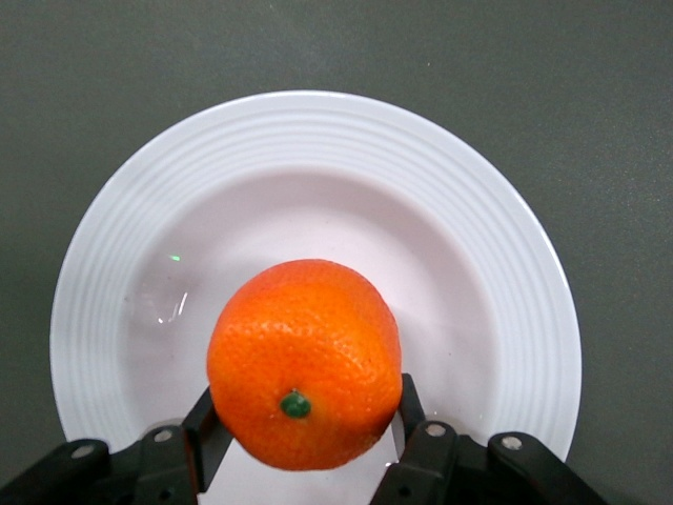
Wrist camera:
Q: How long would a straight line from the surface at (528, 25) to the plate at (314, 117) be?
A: I'd say 4.2 inches.
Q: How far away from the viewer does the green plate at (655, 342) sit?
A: I can't see the green plate here.
